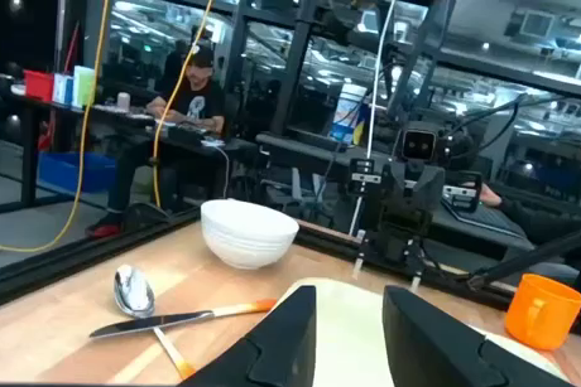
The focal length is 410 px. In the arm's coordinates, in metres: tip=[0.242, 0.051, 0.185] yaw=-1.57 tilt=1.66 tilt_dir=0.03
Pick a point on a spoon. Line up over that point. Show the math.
Spoon: at (135, 296)
Where the gripper would land: below the picture
Gap right in the picture ≈ -0.147 m
Gap up in the picture ≈ 0.306 m
Picture right, in the arm's axes = (cos(yaw), sin(yaw)) = (cos(-1.57), sin(-1.57)) = (0.001, -1.000)
Picture up, in the arm's axes = (-sin(yaw), cos(yaw)) = (1.000, 0.001)
Move = gap right × picture right + gap up × picture up = -0.147 × (0.001, -1.000) + 0.306 × (1.000, 0.001) = (0.306, 0.147) m
Target = tip + move = (0.242, 0.051) + (0.306, 0.147) = (0.548, 0.198) m
Distance to move = √(0.306² + 0.147²) = 0.339 m
Lined up to begin with (within 0.02 m)? 0.339 ≥ 0.02, so no
